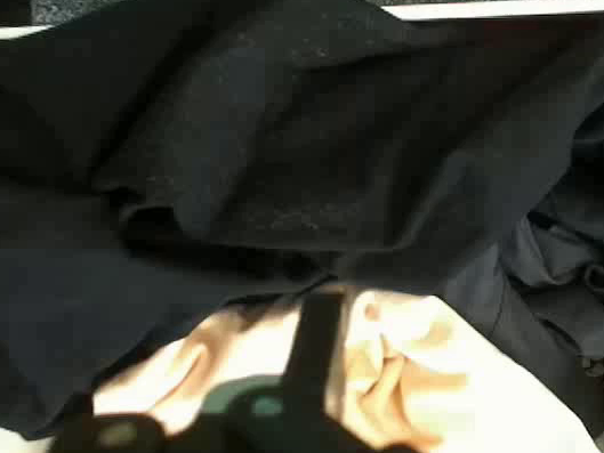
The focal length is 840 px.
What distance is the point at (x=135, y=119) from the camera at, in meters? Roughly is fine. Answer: 0.34 meters
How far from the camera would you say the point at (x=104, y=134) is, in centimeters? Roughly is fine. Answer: 33 centimeters
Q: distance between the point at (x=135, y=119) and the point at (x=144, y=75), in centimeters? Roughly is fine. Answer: 2 centimeters
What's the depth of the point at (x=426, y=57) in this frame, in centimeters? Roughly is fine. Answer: 38 centimeters
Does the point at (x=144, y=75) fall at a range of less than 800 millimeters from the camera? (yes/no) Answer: Yes
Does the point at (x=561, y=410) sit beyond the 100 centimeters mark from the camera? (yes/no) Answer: No
